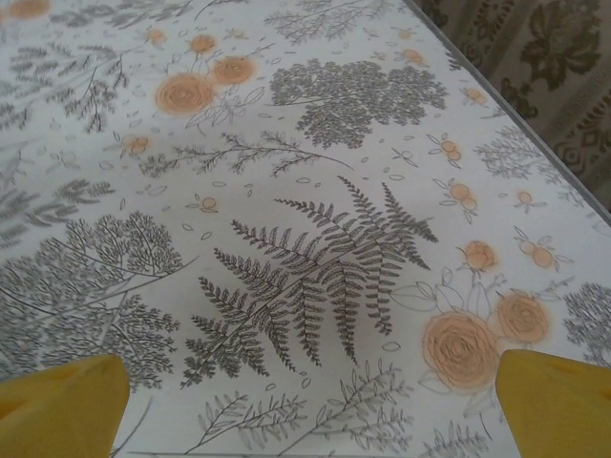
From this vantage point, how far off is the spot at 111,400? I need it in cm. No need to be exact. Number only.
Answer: 9
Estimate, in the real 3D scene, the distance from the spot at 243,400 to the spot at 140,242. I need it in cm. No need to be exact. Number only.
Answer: 10
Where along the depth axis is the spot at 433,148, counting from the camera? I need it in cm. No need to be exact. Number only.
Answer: 25
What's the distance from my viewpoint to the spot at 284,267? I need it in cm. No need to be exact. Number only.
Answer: 20
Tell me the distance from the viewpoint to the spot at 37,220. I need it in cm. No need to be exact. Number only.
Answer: 21
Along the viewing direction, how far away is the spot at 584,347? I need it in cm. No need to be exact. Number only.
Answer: 19
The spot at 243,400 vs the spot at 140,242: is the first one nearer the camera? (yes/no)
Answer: Yes.
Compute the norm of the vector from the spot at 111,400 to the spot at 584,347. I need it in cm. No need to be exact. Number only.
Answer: 22
